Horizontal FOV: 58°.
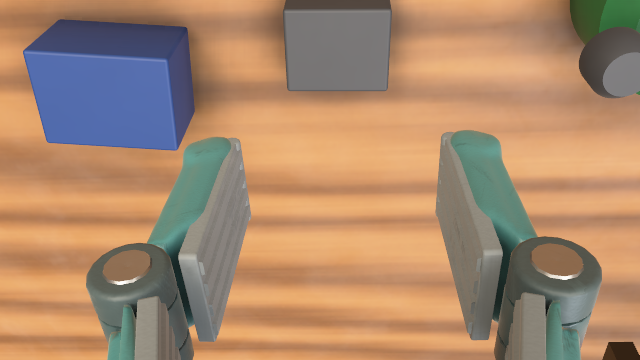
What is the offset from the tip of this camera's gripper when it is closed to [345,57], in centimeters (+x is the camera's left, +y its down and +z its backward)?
(-1.0, -7.6, -19.4)

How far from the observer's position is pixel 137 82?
32.2cm

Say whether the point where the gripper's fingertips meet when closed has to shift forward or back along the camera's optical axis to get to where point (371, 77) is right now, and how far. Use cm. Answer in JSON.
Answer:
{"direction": "forward", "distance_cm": 20.0}

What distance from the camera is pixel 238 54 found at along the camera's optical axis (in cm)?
36.4

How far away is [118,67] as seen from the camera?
0.317 metres

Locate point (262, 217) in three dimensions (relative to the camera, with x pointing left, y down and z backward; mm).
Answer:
(44, 29, -440)

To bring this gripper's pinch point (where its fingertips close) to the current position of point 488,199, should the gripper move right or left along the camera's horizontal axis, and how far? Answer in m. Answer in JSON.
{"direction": "right", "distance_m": 0.028}

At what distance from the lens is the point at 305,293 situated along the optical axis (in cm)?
48.6

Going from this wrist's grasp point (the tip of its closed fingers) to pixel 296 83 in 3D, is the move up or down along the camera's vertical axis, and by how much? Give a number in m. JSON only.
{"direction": "up", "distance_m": 0.063}

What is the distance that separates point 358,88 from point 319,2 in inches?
2.12

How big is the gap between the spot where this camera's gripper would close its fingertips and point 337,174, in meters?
0.278

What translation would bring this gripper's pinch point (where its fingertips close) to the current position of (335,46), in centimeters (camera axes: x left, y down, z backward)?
(-0.4, -8.2, -19.0)

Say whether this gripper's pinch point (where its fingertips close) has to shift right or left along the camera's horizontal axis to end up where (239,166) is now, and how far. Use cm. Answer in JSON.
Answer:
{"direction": "left", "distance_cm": 2.4}

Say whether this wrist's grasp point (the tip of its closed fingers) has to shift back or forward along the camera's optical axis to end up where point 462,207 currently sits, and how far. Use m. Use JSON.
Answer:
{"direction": "back", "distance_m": 0.019}

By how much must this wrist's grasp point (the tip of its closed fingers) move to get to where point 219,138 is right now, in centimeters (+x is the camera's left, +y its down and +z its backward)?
(2.9, -1.6, -0.3)

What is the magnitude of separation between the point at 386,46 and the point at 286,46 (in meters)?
0.057

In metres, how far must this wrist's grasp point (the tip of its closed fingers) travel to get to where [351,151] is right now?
0.268

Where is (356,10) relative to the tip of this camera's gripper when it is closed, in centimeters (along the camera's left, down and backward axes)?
(-1.5, -9.9, -17.8)

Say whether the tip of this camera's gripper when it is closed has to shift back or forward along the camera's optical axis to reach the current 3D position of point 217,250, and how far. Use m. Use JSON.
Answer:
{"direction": "back", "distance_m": 0.018}

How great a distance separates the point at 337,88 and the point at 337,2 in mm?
49
